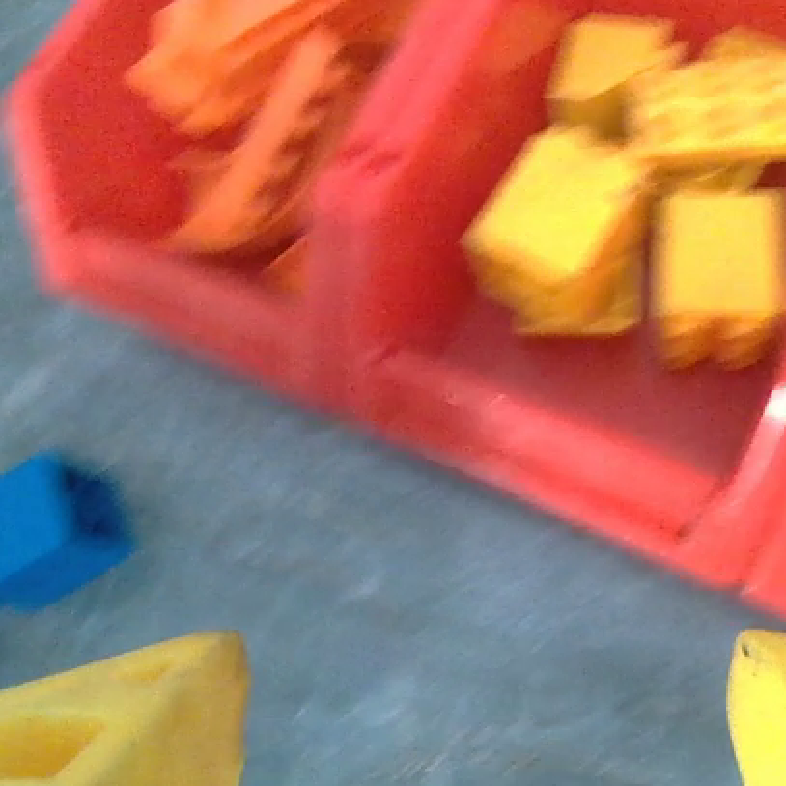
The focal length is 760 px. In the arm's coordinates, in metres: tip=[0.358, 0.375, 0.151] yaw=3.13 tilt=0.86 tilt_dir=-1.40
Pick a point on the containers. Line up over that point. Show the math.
Containers: at (499, 439)
Where the gripper would land: (583, 679)
Error right in the picture ≈ -0.016 m
Error up in the picture ≈ 0.060 m
Picture right, in the arm's axes = (cos(yaw), sin(yaw)) = (cos(3.13), sin(3.13)) = (-1.000, 0.012)
Picture up, in the arm's axes = (-sin(yaw), cos(yaw)) = (-0.012, -1.000)
Move = error right * picture right + error up * picture up = -0.016 * (-1.000, 0.012) + 0.060 * (-0.012, -1.000) = (0.015, -0.060) m
New position = tip + move = (0.358, 0.375) + (0.015, -0.060) = (0.373, 0.315) m
Distance to move = sqrt(0.015^2 + (-0.060)^2) = 0.062 m
Lined up to begin with (within 0.02 m)? 0.062 >= 0.02, so no
